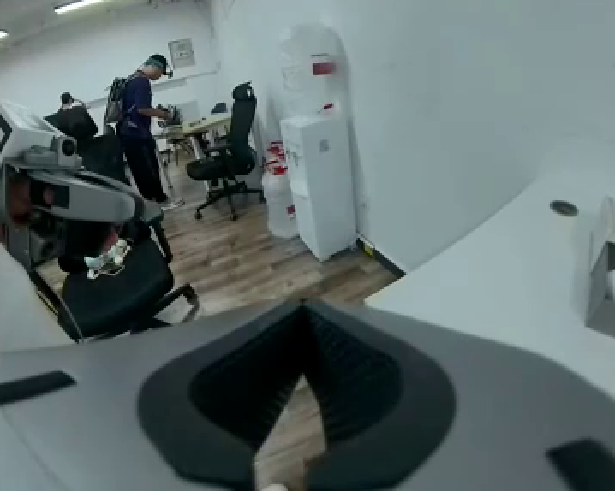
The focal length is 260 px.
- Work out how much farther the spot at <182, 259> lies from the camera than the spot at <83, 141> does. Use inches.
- 31.3 inches
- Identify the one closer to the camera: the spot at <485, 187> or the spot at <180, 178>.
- The spot at <485, 187>
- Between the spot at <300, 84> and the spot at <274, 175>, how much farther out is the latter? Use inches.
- 19.8 inches
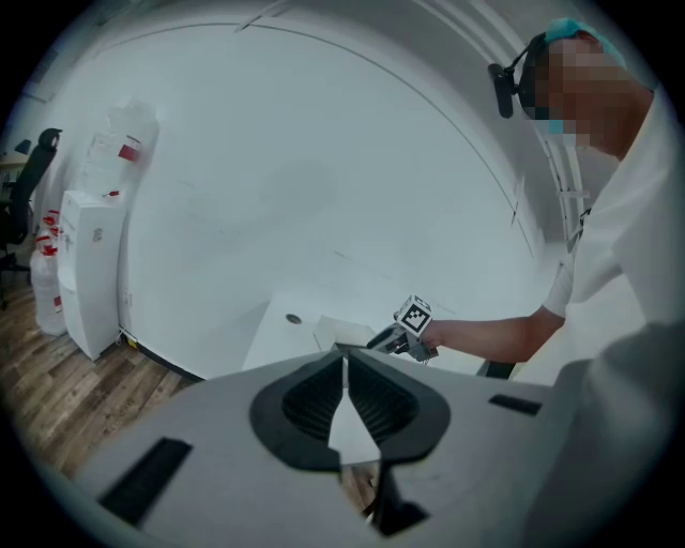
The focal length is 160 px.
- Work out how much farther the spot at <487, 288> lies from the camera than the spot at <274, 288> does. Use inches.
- 14.1 inches
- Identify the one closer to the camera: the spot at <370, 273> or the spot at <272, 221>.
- The spot at <272, 221>
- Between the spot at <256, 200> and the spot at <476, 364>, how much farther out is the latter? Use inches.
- 25.9 inches
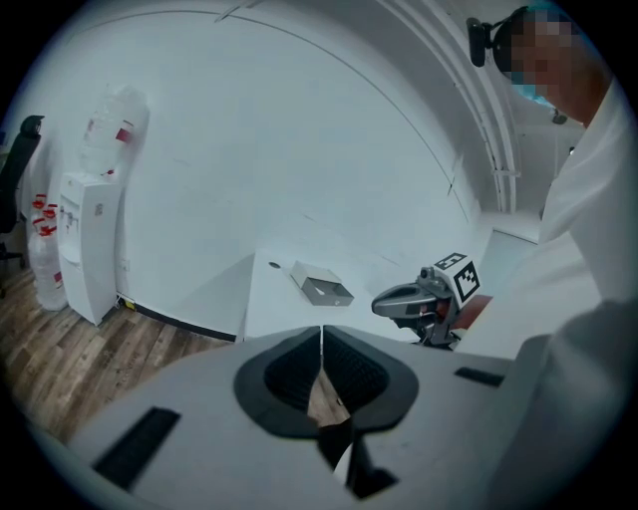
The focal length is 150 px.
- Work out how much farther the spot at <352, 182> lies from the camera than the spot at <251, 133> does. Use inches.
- 10.3 inches
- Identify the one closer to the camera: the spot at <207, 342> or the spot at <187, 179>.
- The spot at <187, 179>
